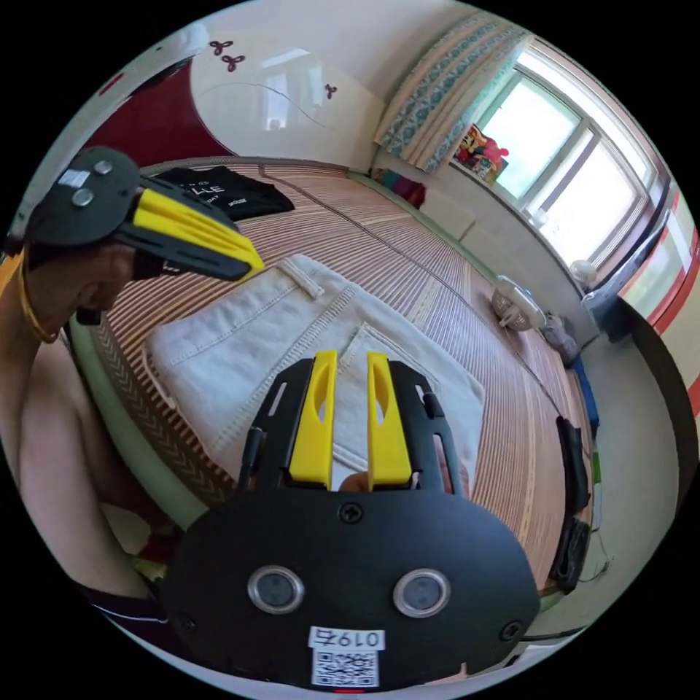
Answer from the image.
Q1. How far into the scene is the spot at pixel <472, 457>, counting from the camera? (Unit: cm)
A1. 38.5 centimetres

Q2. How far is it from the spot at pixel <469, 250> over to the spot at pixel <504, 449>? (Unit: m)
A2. 2.392 metres

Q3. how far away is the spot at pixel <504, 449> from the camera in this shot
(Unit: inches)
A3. 22.1 inches

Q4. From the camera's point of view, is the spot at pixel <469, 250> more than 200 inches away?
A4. No

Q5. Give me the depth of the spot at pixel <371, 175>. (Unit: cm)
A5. 203.5 centimetres

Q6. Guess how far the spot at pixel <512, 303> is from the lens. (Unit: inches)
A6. 42.9 inches

